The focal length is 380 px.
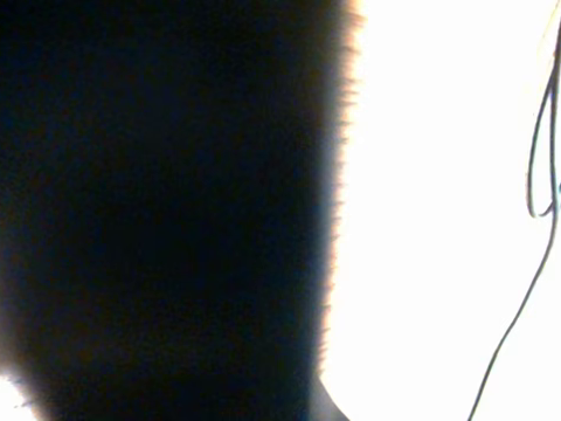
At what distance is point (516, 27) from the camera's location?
235 mm

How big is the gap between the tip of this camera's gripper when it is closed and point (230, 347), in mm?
21

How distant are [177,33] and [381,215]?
123 millimetres

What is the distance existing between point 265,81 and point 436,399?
0.29 m

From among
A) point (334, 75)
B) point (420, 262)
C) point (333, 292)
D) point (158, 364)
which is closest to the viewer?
point (158, 364)

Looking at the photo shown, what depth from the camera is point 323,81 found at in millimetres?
128

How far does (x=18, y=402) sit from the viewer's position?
3.21 inches

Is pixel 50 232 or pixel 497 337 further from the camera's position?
pixel 497 337

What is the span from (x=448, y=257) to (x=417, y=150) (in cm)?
9.1

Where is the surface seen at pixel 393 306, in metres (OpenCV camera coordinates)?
(0.060, 0.052, 0.206)

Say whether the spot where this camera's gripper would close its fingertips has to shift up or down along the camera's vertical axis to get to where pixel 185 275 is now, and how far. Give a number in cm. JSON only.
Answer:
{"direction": "up", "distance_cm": 1.7}

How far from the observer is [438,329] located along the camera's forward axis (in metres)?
0.27

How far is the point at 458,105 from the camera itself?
205 millimetres

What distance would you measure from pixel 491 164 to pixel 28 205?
26.9 cm

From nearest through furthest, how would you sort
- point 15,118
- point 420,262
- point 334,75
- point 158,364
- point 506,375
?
point 15,118 < point 158,364 < point 334,75 < point 420,262 < point 506,375

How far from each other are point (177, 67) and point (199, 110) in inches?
0.44

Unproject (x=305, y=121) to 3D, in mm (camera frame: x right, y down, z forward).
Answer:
(8, -29, 126)

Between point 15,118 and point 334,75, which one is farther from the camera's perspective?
point 334,75

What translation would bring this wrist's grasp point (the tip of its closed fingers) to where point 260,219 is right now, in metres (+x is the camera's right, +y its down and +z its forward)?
(0.001, -0.031, 0.021)

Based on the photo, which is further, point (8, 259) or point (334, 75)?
point (334, 75)

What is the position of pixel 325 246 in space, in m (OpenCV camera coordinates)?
(0.017, 0.014, 0.150)

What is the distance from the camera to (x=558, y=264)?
45.5cm

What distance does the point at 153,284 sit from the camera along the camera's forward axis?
0.09 metres

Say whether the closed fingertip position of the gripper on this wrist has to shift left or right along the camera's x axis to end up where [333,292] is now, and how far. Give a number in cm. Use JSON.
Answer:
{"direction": "right", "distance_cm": 2.9}

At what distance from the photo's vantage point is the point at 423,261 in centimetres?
22.1

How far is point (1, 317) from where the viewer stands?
75 mm
